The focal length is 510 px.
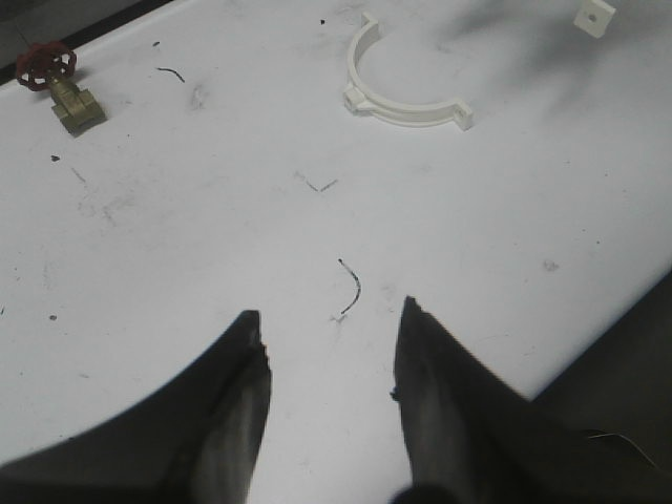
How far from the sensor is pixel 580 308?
0.35 metres

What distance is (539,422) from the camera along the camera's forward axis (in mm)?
75

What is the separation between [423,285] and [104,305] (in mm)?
226

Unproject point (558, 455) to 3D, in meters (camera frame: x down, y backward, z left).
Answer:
(0.029, -0.067, -0.029)

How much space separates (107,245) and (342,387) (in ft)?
0.68

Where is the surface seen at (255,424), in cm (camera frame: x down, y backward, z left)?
(3.9, -10.4, 1.6)

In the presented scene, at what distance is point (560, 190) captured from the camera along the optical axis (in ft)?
1.30

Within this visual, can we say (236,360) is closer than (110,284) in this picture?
Yes

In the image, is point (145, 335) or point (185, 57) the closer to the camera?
point (145, 335)

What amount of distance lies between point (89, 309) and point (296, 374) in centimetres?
15.5

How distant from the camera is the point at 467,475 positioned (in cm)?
7.9

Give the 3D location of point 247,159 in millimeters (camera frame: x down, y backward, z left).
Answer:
(-57, -425, 74)

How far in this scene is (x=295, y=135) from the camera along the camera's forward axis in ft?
1.43

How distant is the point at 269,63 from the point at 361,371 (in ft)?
0.97

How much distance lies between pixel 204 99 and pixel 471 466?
433 millimetres

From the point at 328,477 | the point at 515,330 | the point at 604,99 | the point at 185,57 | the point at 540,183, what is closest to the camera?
the point at 328,477

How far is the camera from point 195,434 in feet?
0.23

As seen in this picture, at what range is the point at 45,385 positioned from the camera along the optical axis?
340 millimetres

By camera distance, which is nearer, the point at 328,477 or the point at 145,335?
the point at 328,477

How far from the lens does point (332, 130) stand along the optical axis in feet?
1.43

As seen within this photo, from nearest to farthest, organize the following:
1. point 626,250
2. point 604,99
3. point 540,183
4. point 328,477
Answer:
point 328,477
point 626,250
point 540,183
point 604,99

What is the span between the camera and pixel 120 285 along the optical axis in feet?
1.22

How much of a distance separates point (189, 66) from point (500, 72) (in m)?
0.28
